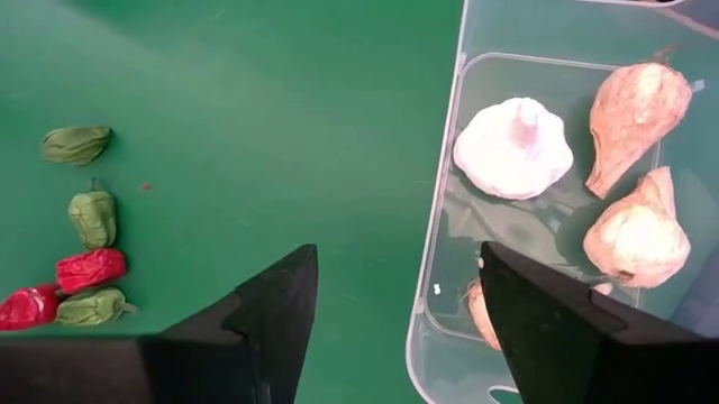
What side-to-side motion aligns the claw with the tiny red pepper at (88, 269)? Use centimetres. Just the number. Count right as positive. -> -17.6
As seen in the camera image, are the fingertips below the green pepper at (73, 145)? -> yes
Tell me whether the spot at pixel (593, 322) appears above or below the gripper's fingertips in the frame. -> below
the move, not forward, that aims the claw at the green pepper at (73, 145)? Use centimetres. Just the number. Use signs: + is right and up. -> -19.6, 0.7
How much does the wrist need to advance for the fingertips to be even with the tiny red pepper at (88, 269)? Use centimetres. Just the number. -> 9.6
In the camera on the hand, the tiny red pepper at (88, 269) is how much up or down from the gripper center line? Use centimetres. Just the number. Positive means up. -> -6.2
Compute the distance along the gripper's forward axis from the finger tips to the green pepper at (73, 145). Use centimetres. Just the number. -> 13.7
